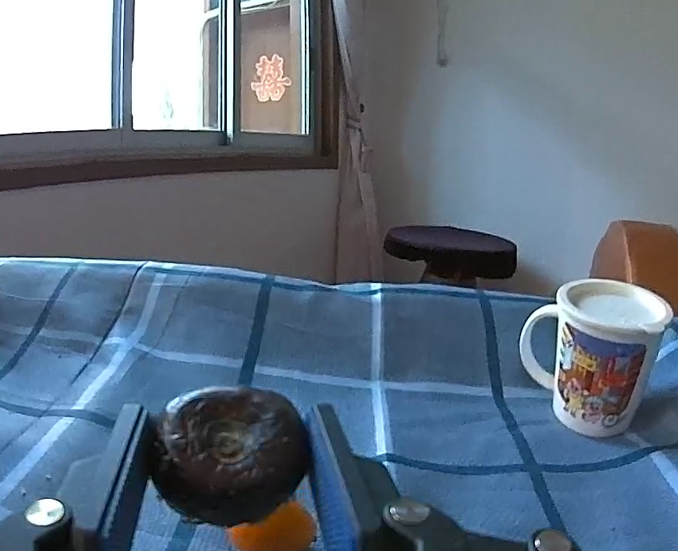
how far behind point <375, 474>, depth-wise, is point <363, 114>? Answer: 2.41 meters
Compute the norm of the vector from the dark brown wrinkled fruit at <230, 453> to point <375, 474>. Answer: 0.03 meters
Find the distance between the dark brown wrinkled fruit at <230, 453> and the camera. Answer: 0.10 meters
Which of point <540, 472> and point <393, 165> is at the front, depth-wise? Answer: Point <540, 472>
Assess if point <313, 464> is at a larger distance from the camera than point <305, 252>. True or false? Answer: False
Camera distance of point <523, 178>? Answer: 2.34 meters
